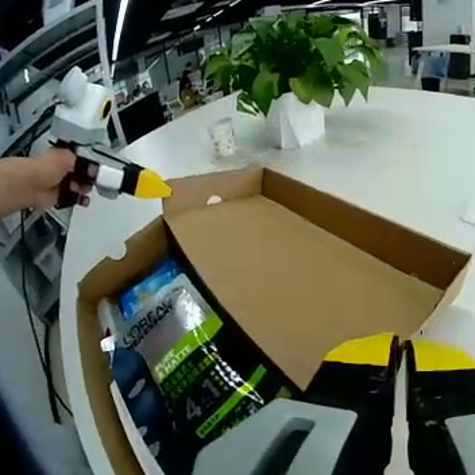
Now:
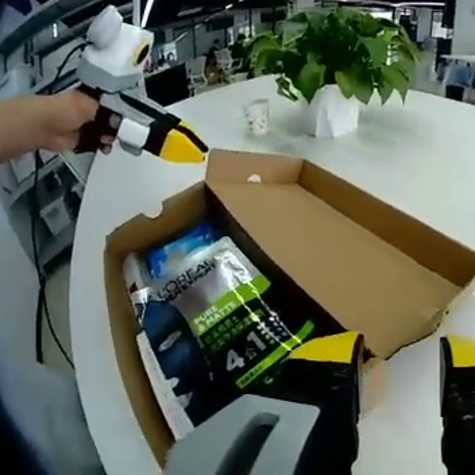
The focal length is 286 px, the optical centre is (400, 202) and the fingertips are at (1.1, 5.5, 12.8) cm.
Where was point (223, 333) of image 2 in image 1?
[180, 380]
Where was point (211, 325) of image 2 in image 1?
[169, 372]
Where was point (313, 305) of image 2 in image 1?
[257, 350]
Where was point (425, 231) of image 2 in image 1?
[401, 232]
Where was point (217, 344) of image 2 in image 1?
[176, 392]
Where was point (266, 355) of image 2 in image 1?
[222, 402]
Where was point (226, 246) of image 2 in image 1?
[181, 284]
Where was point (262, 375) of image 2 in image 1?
[219, 425]
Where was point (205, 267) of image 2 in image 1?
[164, 309]
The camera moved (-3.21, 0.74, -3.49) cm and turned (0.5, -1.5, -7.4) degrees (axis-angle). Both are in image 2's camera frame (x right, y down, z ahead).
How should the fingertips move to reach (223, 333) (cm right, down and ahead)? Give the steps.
In image 1: (180, 380)
Lens distortion: too large to triangulate
Depth by eye ≈ 15.8 cm
Right of the camera ≈ -12.5 cm
Down from the camera ≈ 9.2 cm
Offset = (right, down, depth) - fingertips = (-12.5, 9.2, 15.8) - (1.1, 5.5, 12.8) = (-13.6, 3.7, 3.0) cm
If I closed now, would that point be between the fingertips? no
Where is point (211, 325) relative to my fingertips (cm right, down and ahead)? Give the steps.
In image 1: (169, 372)
Lens distortion: too large to triangulate
Depth by eye ≈ 16.0 cm
Right of the camera ≈ -13.7 cm
Down from the camera ≈ 9.0 cm
Offset = (right, down, depth) - fingertips = (-13.7, 9.0, 16.0) - (1.1, 5.5, 12.8) = (-14.8, 3.5, 3.2) cm
If I closed now, would that point be between the fingertips? no
